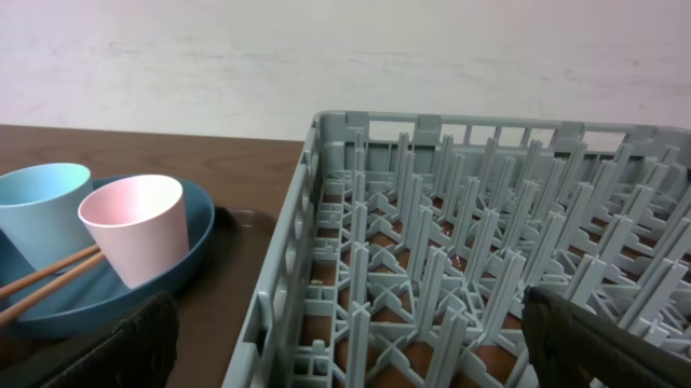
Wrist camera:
Of the two sideways gaps around the pink cup, is the gap to the left border the larger one? no
Which half, top or bottom, does the blue plate seen at (92, 294) occupy after the frame is given a three-quarter turn clockwise? bottom
